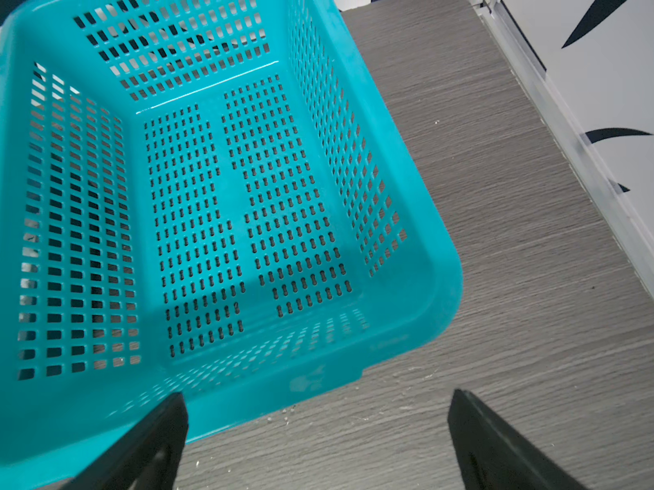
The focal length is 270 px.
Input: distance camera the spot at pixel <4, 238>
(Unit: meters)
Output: about 0.173 meters
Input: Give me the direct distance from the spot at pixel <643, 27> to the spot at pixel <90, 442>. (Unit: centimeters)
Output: about 47.5 centimeters
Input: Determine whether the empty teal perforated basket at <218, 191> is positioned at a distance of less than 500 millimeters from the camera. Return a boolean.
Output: true
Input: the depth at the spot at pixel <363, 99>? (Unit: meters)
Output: about 0.167 meters
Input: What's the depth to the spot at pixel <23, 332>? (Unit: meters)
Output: about 0.167 meters
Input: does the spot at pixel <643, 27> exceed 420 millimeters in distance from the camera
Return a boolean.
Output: false
